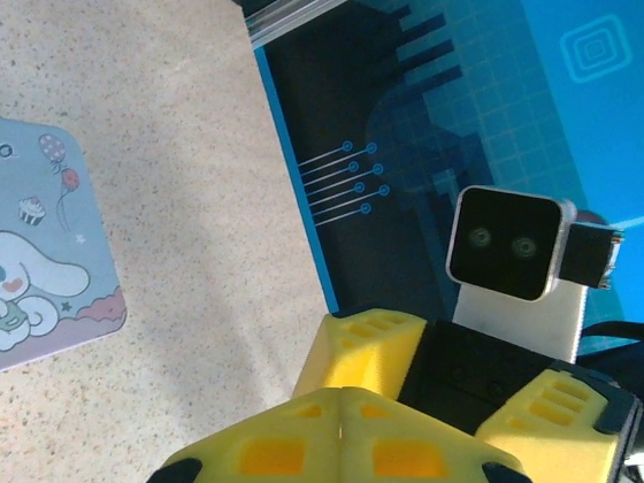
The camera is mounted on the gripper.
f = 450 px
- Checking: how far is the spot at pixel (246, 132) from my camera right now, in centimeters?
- It's roughly 64.8 centimeters from the lens.
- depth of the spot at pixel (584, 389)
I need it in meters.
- 0.136 meters from the camera.
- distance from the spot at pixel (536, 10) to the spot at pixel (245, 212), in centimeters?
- roughly 51.5 centimeters
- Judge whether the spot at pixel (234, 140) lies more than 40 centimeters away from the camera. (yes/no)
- Yes
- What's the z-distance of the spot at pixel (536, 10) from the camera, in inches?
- I'd say 25.5 inches.
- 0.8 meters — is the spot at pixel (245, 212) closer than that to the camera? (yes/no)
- Yes
